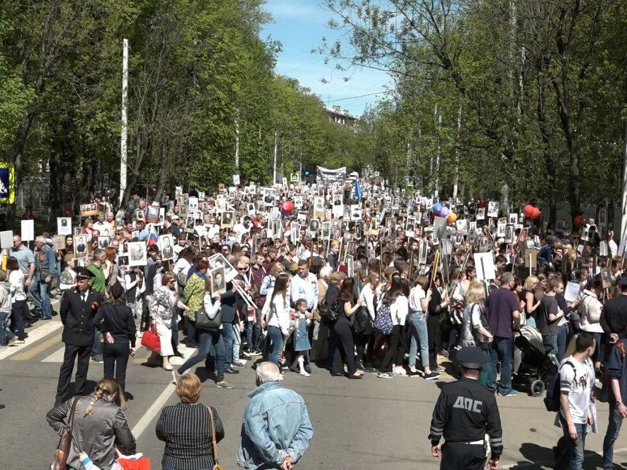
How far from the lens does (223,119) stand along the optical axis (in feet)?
151

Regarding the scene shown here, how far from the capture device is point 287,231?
81.5 ft

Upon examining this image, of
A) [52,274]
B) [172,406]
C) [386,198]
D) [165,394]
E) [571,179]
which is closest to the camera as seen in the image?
[172,406]

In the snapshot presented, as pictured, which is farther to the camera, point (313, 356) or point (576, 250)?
point (576, 250)

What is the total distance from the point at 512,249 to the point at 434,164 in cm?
1538

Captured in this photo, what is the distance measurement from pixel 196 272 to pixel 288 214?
21517 mm

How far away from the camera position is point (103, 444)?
20.9 ft

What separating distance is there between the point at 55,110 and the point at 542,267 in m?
14.5

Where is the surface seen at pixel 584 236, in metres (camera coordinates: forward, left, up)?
(23.02, -6.85, -0.04)

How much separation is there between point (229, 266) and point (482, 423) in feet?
23.3

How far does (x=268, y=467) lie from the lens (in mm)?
6181

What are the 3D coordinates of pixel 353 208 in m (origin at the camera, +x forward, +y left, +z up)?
(27.04, -1.19, 0.79)

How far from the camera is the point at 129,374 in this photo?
42.1ft

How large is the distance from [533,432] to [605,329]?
1.88 metres

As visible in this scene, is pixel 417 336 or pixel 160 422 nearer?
pixel 160 422

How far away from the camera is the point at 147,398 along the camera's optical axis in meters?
11.3

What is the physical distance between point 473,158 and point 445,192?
83.3 feet

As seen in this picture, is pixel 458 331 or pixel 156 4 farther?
pixel 156 4

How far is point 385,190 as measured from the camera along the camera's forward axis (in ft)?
242

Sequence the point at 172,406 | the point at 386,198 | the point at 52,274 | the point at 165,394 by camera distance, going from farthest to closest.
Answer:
the point at 386,198, the point at 52,274, the point at 165,394, the point at 172,406

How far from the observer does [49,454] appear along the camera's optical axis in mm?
8839

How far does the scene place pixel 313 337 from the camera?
15336mm

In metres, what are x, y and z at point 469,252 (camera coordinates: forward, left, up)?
(17.23, -2.96, -0.33)
